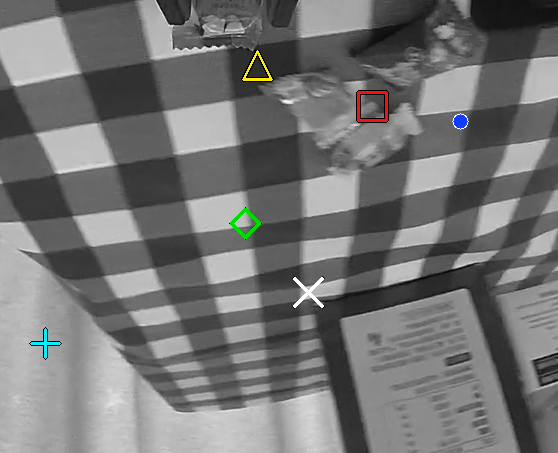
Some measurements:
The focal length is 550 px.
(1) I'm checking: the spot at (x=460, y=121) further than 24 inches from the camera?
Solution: No.
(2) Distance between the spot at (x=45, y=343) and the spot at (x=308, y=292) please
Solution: 16.9 inches.
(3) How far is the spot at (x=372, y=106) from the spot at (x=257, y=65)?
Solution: 2.3 inches.
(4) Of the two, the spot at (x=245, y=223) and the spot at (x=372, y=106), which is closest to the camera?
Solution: The spot at (x=372, y=106).
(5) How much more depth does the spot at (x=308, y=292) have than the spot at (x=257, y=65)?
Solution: 6.4 inches.
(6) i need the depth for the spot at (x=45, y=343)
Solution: 25.6 inches.
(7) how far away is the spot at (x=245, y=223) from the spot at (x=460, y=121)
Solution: 4.8 inches.
